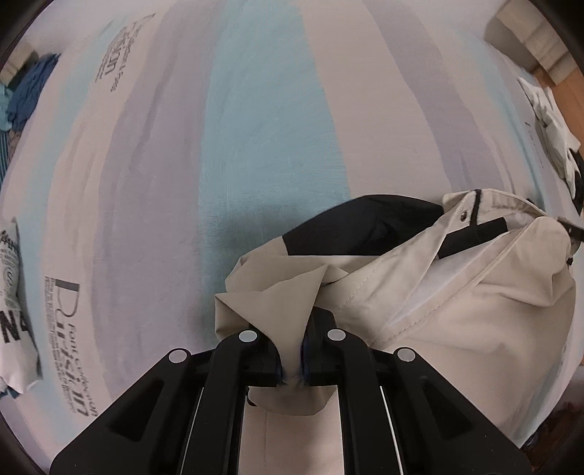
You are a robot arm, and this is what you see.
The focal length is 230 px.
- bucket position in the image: no bucket in view
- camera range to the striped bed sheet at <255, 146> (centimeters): 22.2
